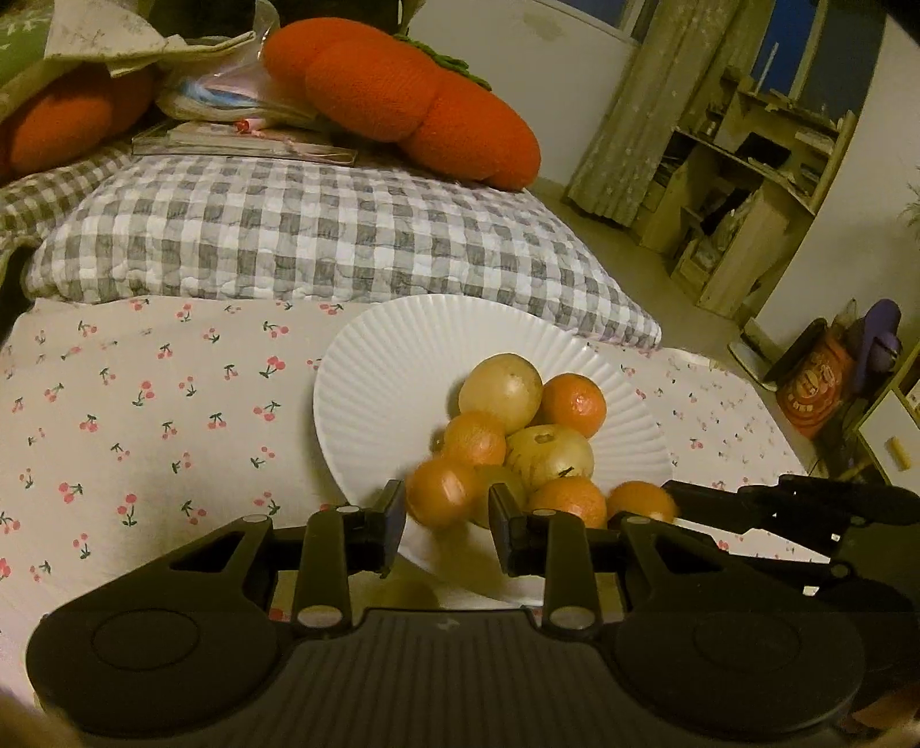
**Question:** Order the grey checked quilt near [209, 226] and the cherry-print cloth near [154, 422] by distance to the camera: which is closest?
**Answer:** the cherry-print cloth

**Question:** Distance of the pale yellow fruit near [503, 385] from the lens (m)?
**Answer:** ~0.234 meters

**Question:** open gripper how much for the pale yellow fruit near [503, 385] (m)?
**Answer:** ~0.043 meters

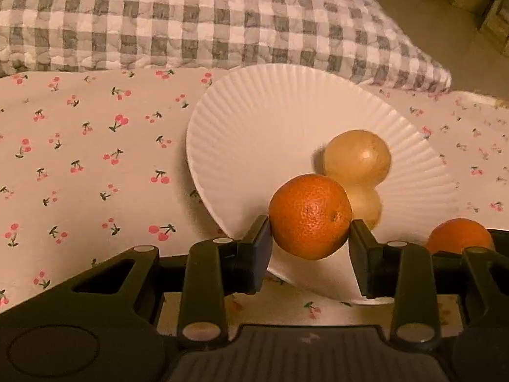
**Question:** Order the cherry-print cloth near [53, 173] and the smooth small orange fruit near [310, 212] by distance to the camera: which is closest?
**Answer:** the smooth small orange fruit

**Question:** Distance of the pale yellow fruit near [357, 157] from the lens (m)?
**Answer:** ~0.257 meters

**Question:** open gripper how much for the smooth small orange fruit near [310, 212] (m)?
**Answer:** ~0.034 meters

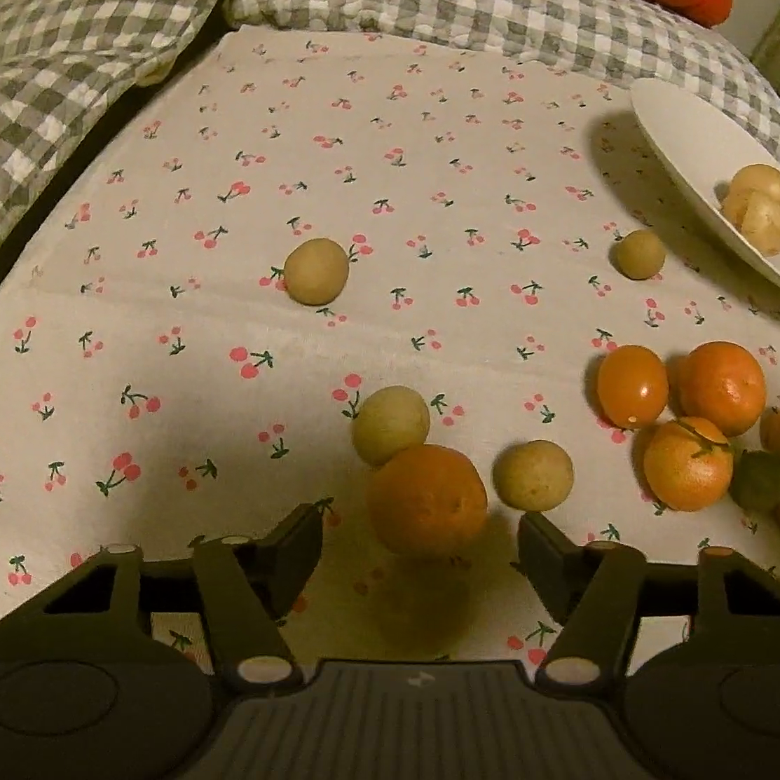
**Question:** Order the plate near [701, 144] and the smooth small orange fruit near [631, 385] by distance to the camera: which is closest?
**Answer:** the smooth small orange fruit

**Question:** Distance of the cherry-print cloth near [141, 388] from the lens (m)?
**Answer:** ~0.185 meters

